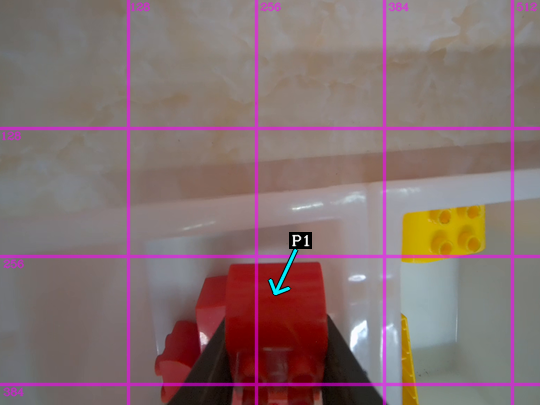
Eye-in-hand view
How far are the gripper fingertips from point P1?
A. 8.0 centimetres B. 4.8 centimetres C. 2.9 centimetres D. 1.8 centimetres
C
